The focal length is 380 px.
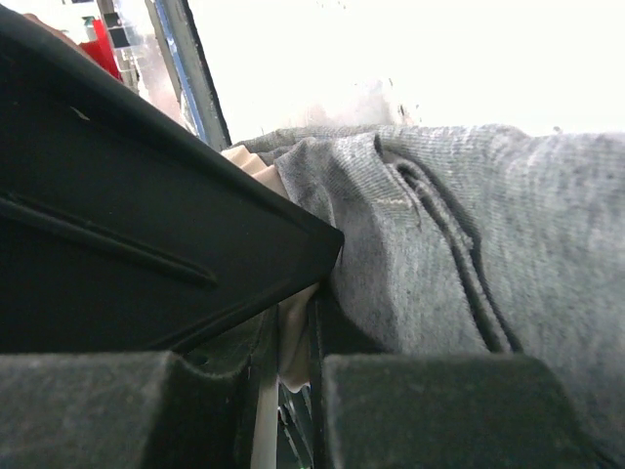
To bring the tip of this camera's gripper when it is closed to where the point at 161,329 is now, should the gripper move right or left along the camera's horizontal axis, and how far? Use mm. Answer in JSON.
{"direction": "left", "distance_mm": 25}

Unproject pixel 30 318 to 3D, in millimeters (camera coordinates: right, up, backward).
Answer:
(-53, -15, -71)

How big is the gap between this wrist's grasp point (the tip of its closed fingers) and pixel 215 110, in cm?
14.8

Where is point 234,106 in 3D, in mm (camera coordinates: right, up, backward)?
(-39, 63, -184)

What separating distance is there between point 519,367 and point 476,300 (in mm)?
35

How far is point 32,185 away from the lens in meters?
0.068

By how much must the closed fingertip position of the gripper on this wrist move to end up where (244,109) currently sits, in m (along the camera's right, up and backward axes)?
(-0.026, 0.077, -0.023)

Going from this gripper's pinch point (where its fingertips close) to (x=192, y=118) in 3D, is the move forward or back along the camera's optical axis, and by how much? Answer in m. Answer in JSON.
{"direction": "forward", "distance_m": 0.143}

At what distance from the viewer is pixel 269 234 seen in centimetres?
9.1

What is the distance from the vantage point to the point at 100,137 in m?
0.073

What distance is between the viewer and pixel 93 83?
0.217 ft

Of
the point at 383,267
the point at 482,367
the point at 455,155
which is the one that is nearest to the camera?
the point at 482,367

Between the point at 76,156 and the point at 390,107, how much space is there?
0.061 meters

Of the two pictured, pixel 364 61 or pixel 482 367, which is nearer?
pixel 482 367

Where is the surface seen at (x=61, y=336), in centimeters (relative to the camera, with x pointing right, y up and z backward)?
(-4.8, -1.9, -7.2)

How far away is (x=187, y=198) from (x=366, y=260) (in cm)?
4.3

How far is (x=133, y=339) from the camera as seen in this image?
0.077m

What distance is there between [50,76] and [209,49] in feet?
0.467

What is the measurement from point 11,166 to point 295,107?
77 mm

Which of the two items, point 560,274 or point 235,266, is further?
point 235,266

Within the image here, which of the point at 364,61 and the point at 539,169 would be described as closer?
the point at 539,169

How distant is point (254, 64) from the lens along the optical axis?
0.460ft

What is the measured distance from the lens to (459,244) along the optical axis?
0.215ft

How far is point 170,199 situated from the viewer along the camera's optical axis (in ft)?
0.256

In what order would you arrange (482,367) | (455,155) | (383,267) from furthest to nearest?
(383,267) > (455,155) > (482,367)

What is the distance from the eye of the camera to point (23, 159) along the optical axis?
67 mm

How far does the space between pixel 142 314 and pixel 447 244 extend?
2.40 inches
